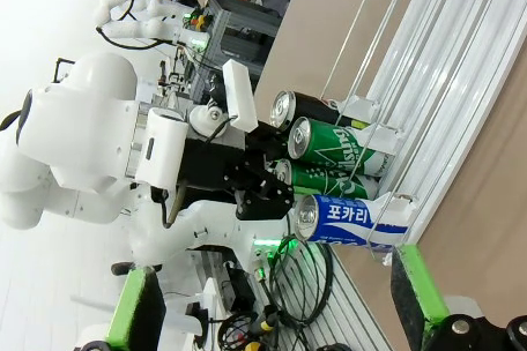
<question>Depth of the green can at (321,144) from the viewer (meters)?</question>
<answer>Around 0.485 meters</answer>
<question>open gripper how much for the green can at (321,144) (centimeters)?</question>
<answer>Around 4.9 centimeters</answer>
